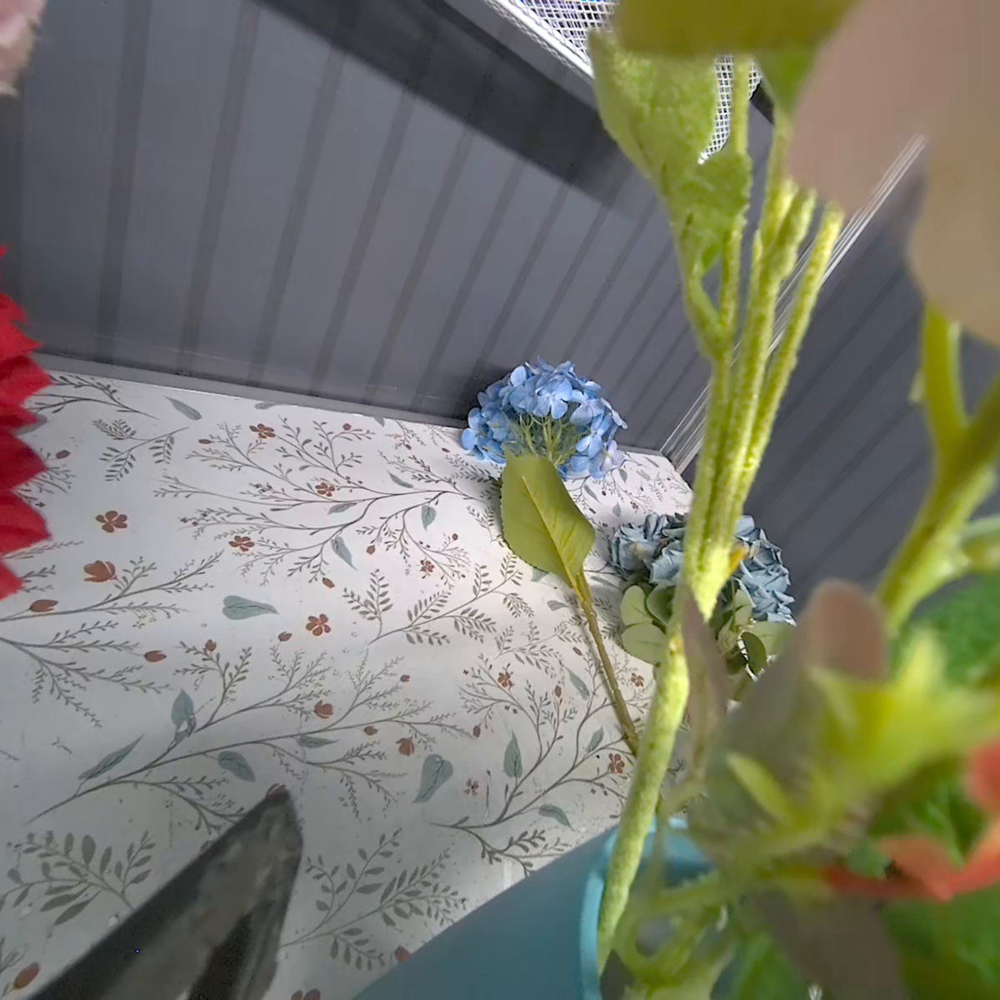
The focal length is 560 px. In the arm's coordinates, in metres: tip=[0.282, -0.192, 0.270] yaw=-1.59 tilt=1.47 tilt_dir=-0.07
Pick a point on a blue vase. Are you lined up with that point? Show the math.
Blue vase: at (521, 949)
Spot straight below the gripper: below the image
Error right in the image ~ 0.023 m
Error up in the image ~ 0.008 m
Image right, in the arm's axes = (cos(yaw), sin(yaw)) = (cos(-1.59), sin(-1.59)) = (-0.019, -1.000)
Image up, in the arm's axes = (-sin(yaw), cos(yaw)) = (1.000, -0.019)
Move = error right * image right + error up * image up = 0.023 * (-0.019, -1.000) + 0.008 * (1.000, -0.019) = (0.008, -0.023) m
New position = tip + move = (0.282, -0.192) + (0.008, -0.023) = (0.290, -0.215) m
Distance to move = sqrt(0.008**2 + (-0.023)**2) = 0.024 m
Lined up (within 0.02 m)? 0.024 >= 0.02, so no
